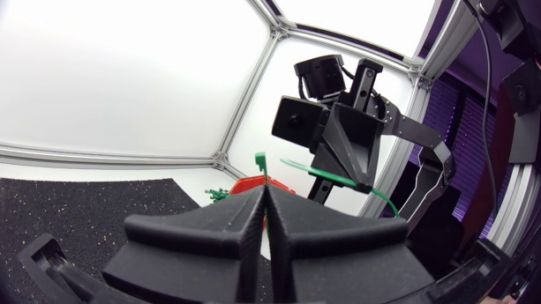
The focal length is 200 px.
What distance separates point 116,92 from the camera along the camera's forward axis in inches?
17.11

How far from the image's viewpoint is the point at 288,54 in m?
0.886

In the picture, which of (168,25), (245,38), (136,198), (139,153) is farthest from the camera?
(245,38)

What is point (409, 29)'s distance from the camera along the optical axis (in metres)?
0.437

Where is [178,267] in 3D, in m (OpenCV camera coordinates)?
(-0.019, 0.025, 0.034)

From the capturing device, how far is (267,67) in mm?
926

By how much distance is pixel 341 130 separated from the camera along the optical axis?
13.9 cm

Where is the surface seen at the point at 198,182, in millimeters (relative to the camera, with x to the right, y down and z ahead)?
(-276, 122, 729)

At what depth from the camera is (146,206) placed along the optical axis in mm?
425

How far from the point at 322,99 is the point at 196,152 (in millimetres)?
746

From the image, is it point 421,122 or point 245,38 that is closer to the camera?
point 421,122

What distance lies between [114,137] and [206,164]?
0.476 m

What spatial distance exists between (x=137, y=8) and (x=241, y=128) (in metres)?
0.719

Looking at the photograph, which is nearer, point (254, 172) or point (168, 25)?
point (168, 25)

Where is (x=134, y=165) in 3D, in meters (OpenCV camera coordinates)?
(-0.453, 0.054, 0.559)

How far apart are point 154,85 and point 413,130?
0.690 metres

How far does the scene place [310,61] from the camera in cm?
23.3

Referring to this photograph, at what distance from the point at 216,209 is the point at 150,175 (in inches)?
25.77

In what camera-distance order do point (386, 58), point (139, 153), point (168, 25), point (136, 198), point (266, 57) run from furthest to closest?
1. point (266, 57)
2. point (386, 58)
3. point (139, 153)
4. point (168, 25)
5. point (136, 198)

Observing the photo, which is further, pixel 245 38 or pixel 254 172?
pixel 254 172

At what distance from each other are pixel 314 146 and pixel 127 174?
59.0 centimetres

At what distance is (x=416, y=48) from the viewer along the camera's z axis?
0.510 m

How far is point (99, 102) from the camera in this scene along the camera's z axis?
397 millimetres
